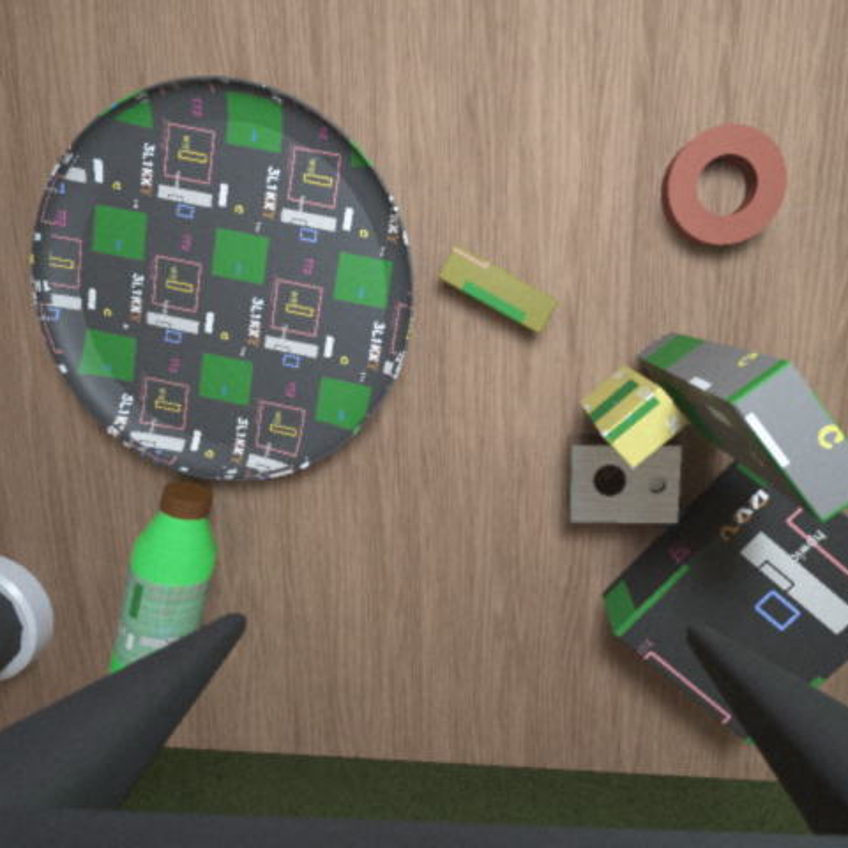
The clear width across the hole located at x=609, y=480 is 19 mm.
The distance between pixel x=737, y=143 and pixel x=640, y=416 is 165 mm.
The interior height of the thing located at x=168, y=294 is 16 mm.
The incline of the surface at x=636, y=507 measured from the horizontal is 0°.
